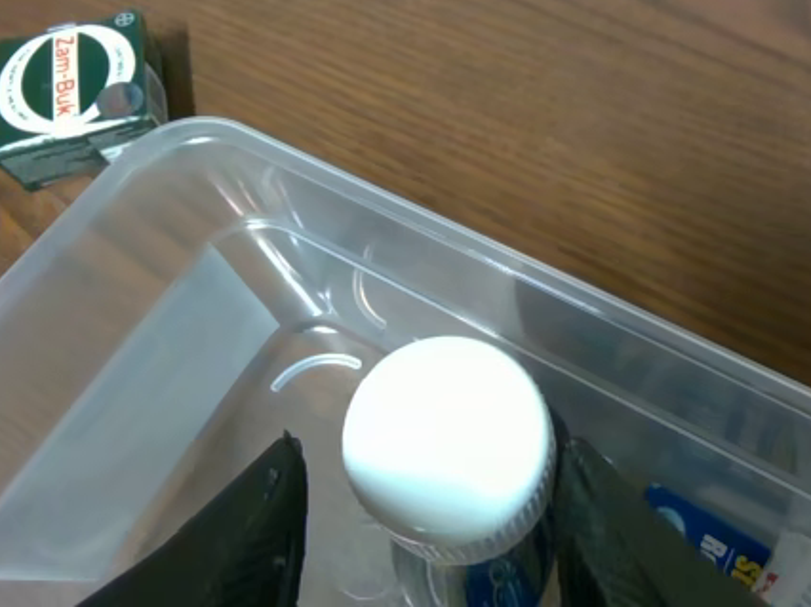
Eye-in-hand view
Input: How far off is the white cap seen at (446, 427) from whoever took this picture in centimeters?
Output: around 8.2 cm
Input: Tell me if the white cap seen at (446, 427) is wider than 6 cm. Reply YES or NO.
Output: NO
